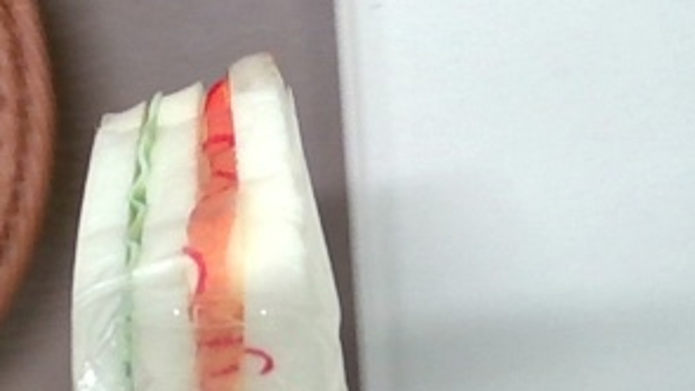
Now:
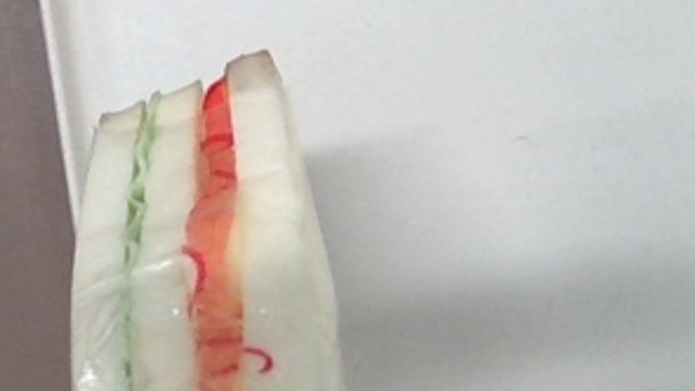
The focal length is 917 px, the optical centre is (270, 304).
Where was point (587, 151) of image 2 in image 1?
out of view
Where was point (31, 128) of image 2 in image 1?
[313, 115]
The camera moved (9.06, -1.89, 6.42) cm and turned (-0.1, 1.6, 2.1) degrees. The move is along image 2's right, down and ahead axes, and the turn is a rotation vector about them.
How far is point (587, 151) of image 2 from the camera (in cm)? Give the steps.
Same point in image 1: out of view, so can't triangulate
Estimated depth ~ 32.3 cm
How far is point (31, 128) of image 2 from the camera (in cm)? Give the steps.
Same point in image 1: (313, 115)
Lens distortion: small
Without the rotation = (313, 115) rotated by (0.1, -1.6, -2.1) degrees = (280, 113)
Disparity in x = 280 - 31 = 249 px
Pixels from centre = 280 - 270 = 10 px
Depth = (focal length * move right - pixels from centre * move ahead) / disparity = (917 * 9.06 - 10 * 6.42) / 249 = (8308.02 - 64.2) / 249 = 8243.82 / 249 = 33.1 cm
